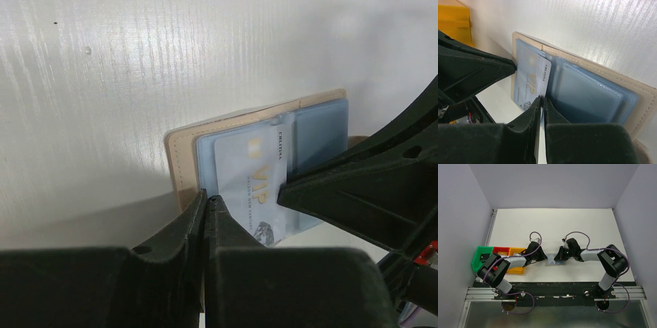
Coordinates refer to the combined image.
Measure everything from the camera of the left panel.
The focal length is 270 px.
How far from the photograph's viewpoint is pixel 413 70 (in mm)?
276

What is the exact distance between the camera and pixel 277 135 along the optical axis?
0.171 meters

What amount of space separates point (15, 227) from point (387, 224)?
0.193m

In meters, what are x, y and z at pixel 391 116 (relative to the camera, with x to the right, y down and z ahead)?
(0.175, -0.052, 0.271)

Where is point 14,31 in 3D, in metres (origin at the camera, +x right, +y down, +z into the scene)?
(-0.072, -0.047, 0.093)

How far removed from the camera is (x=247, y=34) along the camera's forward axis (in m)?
0.149

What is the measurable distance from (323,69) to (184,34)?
112 millimetres

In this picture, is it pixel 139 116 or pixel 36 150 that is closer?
pixel 36 150

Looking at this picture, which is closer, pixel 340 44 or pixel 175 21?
pixel 175 21

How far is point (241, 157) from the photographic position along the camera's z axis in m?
0.159

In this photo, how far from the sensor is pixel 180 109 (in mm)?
136

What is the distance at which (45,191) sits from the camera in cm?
10.9

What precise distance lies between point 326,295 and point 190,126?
12.1 centimetres

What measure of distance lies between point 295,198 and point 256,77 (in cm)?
8.1

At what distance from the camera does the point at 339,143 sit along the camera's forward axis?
0.685ft

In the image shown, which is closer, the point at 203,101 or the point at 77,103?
the point at 77,103

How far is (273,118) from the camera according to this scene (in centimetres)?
16.9
